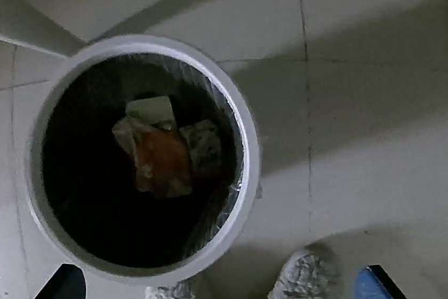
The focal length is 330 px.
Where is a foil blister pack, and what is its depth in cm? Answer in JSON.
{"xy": [204, 142], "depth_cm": 44.9}
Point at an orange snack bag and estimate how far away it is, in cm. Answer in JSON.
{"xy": [163, 154], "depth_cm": 43.5}
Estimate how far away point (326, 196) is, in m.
0.564
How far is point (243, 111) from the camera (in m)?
0.287
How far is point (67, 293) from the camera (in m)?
0.096
